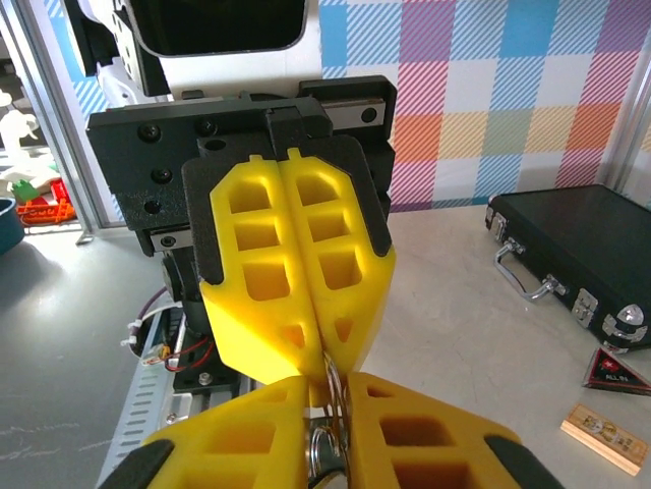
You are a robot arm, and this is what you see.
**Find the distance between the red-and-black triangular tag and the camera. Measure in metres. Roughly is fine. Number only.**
0.41

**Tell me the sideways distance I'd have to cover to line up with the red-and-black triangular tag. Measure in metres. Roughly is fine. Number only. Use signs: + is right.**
+0.30

